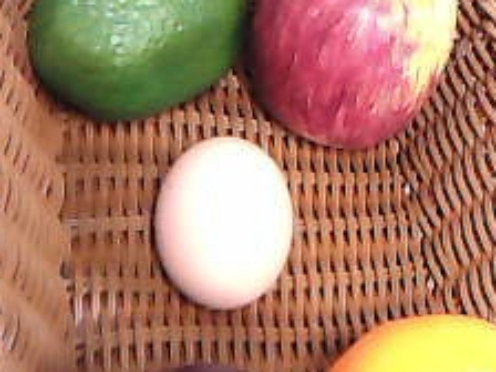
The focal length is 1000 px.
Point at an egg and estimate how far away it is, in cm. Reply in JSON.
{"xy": [224, 220], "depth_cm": 30.9}
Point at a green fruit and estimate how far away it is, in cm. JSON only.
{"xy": [140, 21], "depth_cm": 32.2}
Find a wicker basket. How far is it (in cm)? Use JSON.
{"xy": [461, 215], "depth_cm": 36.4}
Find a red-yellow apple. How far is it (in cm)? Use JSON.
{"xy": [357, 5], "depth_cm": 32.9}
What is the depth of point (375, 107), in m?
0.348
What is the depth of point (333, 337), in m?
0.345
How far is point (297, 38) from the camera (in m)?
0.337
